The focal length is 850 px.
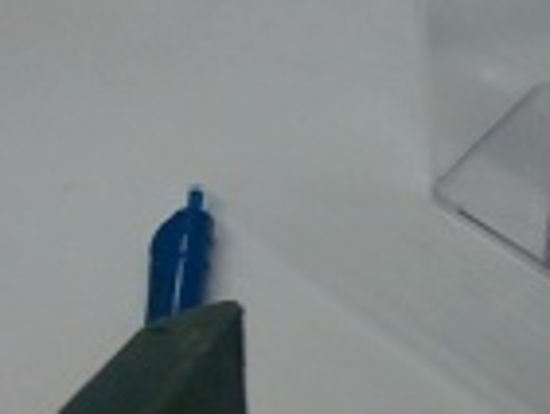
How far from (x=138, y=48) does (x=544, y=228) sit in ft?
0.514

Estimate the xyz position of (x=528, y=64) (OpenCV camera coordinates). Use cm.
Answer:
(5.1, -2.9, 16.9)

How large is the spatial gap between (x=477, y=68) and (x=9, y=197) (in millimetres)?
149

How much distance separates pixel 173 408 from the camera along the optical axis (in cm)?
7.9

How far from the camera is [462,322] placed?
0.211m

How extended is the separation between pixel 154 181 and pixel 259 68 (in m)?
0.053

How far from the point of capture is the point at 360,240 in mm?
234

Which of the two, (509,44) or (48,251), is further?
(48,251)

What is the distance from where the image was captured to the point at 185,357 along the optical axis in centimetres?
8.6

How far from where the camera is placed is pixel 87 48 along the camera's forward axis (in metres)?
0.305

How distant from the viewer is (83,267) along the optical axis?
24.6cm

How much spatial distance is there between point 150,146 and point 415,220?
0.086 meters

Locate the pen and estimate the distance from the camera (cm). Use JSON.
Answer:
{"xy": [181, 251], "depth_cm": 23.3}

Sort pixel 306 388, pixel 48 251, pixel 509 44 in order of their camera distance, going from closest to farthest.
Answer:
1. pixel 509 44
2. pixel 306 388
3. pixel 48 251

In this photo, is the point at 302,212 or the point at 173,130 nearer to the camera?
the point at 302,212

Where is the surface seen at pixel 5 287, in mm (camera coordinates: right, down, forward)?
(-71, 23, 248)

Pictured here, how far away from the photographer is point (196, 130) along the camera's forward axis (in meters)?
0.272

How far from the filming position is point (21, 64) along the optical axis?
30.6cm
